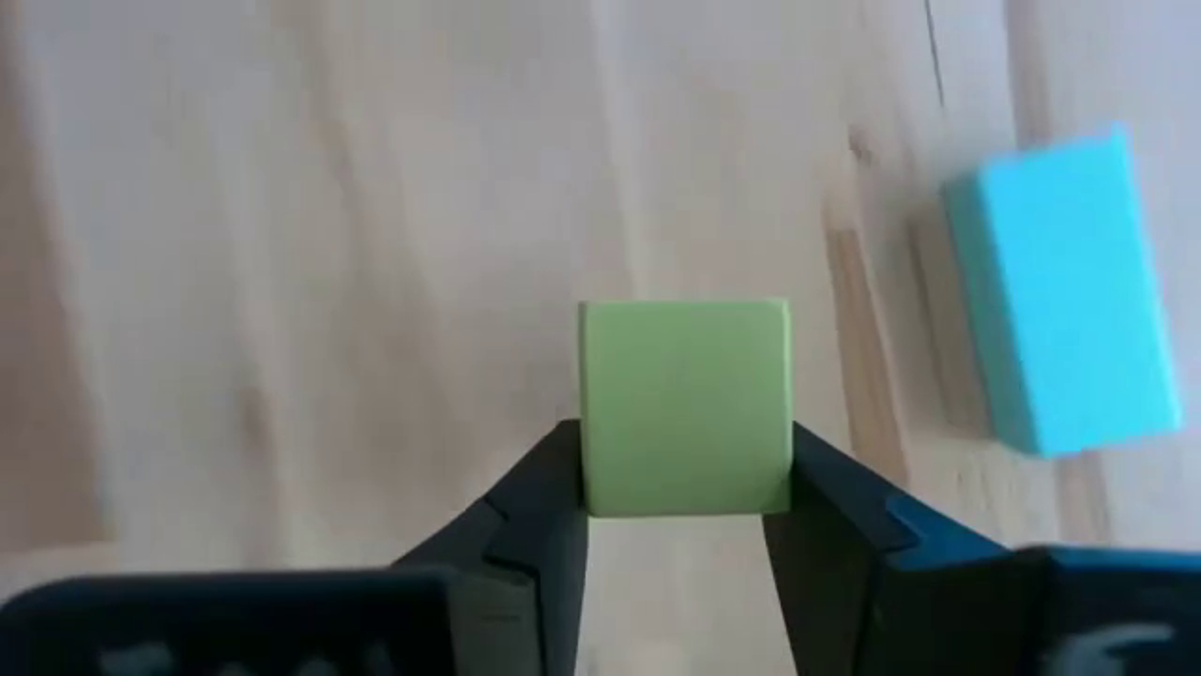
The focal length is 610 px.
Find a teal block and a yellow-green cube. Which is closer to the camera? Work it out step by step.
Teal block: at (1063, 284), depth ≈ 12.4 cm
Yellow-green cube: at (684, 406), depth ≈ 8.7 cm
Compare the depths: 8.7 < 12.4
Closer: yellow-green cube
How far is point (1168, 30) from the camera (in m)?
0.135
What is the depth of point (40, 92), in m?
0.148
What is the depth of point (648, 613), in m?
0.152
